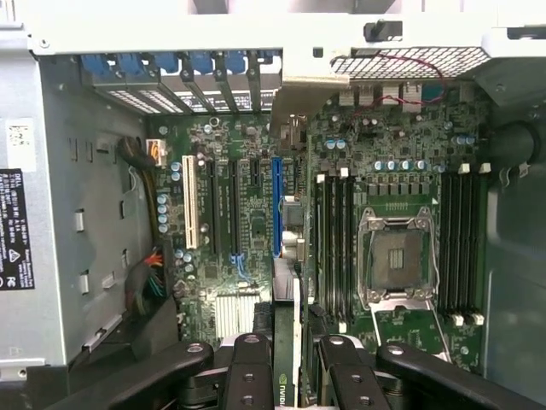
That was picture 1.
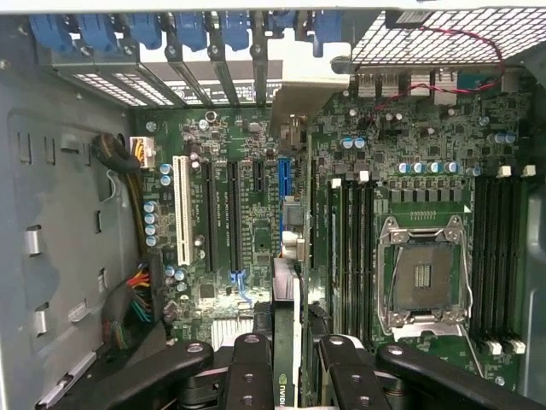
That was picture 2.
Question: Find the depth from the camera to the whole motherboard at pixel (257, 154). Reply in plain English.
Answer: Relative to the camera, the whole motherboard at pixel (257, 154) sits at a depth of 27.2 centimeters.

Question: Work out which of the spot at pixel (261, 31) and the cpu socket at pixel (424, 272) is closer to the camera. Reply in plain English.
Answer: When the spot at pixel (261, 31) and the cpu socket at pixel (424, 272) are compared by distance to the camera, the closer is the spot at pixel (261, 31).

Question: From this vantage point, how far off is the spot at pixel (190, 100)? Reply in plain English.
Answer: The scene depth at the spot at pixel (190, 100) is 24.4 centimeters.

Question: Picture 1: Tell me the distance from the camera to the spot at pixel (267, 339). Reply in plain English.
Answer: The camera is separated from the spot at pixel (267, 339) by 10.9 centimeters.

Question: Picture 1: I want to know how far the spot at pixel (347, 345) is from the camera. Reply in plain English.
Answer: The estimated depth of the spot at pixel (347, 345) from the camera is 10.5 centimeters.

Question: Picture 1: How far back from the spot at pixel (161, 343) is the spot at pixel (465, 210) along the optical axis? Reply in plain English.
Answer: Seen from the camera, the spot at pixel (465, 210) lies further off than the spot at pixel (161, 343) by about 5.3 centimeters.

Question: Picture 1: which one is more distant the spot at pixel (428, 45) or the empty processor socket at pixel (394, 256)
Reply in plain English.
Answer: As for the spot at pixel (428, 45) and the empty processor socket at pixel (394, 256), the farther away is the empty processor socket at pixel (394, 256).

